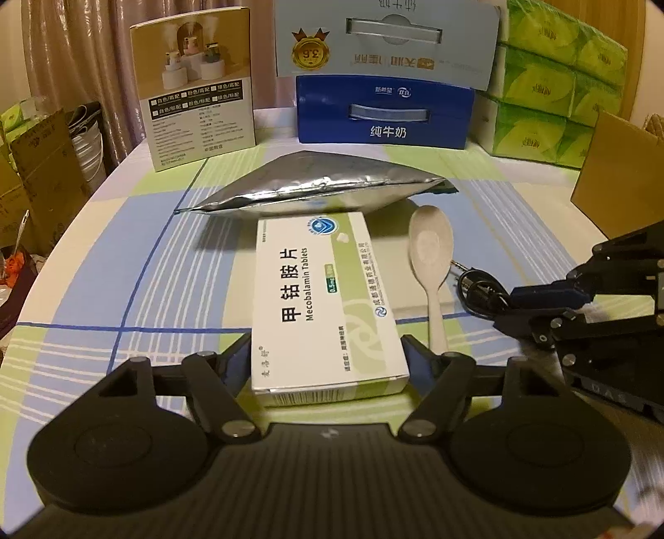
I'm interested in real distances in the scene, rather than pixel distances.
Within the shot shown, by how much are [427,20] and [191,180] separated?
1.068 ft

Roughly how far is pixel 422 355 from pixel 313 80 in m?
0.322

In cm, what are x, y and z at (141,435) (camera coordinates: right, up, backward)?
(-4.0, -3.7, -5.0)

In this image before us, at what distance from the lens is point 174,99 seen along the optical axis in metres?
0.274

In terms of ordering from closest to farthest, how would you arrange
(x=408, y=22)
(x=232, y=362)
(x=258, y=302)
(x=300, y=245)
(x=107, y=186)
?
(x=232, y=362)
(x=258, y=302)
(x=300, y=245)
(x=408, y=22)
(x=107, y=186)

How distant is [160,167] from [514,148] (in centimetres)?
47.1

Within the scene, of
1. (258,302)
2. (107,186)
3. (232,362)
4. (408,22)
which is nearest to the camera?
(232,362)

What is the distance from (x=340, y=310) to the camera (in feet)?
0.502

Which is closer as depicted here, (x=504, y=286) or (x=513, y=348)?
(x=513, y=348)

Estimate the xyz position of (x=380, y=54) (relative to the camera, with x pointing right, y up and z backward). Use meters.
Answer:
(0.058, 0.242, -0.294)

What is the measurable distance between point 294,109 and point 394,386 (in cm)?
48.1

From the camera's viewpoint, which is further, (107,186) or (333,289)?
(107,186)

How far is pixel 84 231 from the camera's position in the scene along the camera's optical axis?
23.8 cm

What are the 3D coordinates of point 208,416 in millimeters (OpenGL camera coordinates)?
(-29, -36, -63)

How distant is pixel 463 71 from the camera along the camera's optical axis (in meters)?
0.307

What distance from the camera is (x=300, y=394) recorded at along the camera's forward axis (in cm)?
12.4

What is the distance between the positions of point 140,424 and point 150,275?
0.175 metres

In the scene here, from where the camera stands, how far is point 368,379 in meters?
0.127

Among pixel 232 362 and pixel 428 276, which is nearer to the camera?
pixel 232 362

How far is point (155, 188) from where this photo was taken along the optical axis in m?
0.291

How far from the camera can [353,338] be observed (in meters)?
0.142

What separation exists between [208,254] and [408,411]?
17.2cm

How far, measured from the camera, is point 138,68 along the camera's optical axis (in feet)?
0.757
